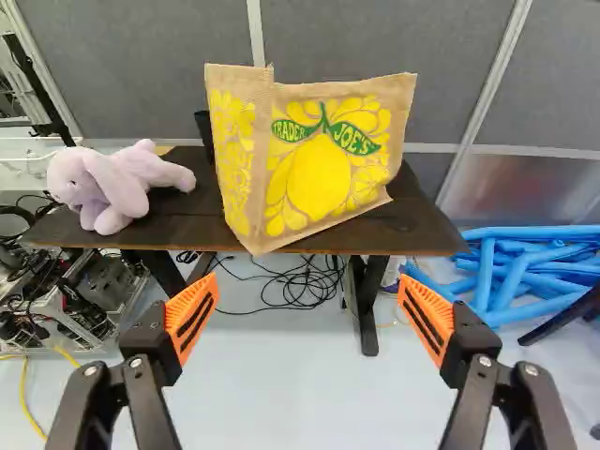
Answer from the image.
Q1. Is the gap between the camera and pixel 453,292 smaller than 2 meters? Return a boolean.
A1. True

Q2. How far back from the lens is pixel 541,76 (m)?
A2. Depth: 0.794 meters.

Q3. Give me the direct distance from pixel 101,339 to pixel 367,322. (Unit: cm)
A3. That's roughly 108.0 centimeters.

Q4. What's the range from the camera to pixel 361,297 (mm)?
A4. Around 962 millimeters.

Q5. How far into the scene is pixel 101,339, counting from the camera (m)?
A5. It's roughly 0.855 meters from the lens.

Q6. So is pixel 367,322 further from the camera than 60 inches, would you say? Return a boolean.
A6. False

